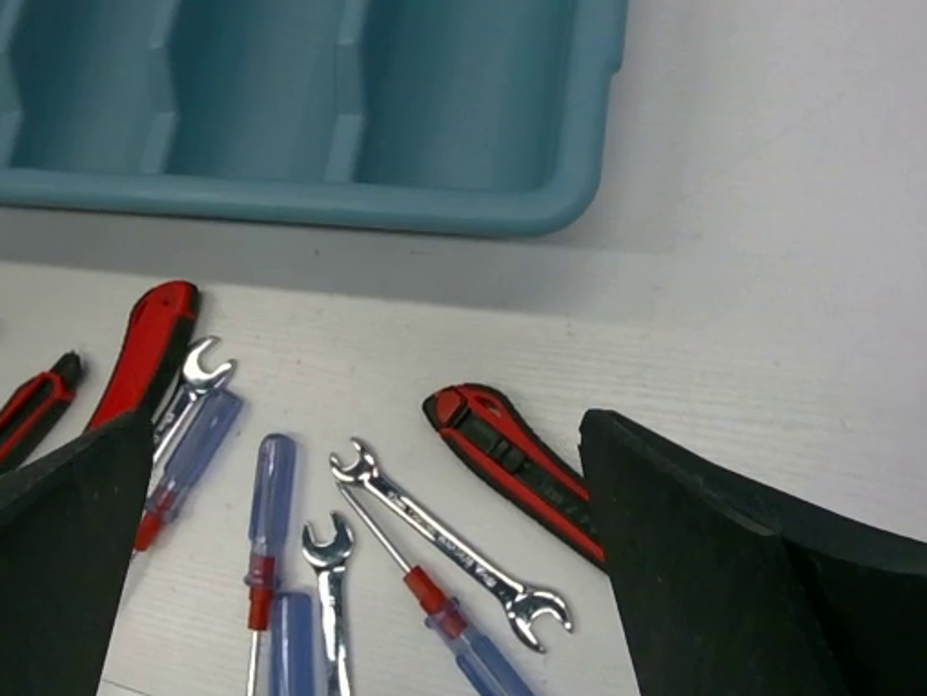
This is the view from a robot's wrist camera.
1. For the next grasp on the red-and-black tool handle located at (x=478, y=419), shift left or shift right?
Right
2. The teal plastic tray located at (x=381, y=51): nearer than 50 cm to the end effector's fingertips?
Yep
3. Tell me the gap between the fingertips and the wrench located at (x=527, y=602).
24.4 cm
4. In the direction the fingers point, how far is the red-and-black tool handle located at (x=478, y=419) ahead of the jaws?
12.0 cm
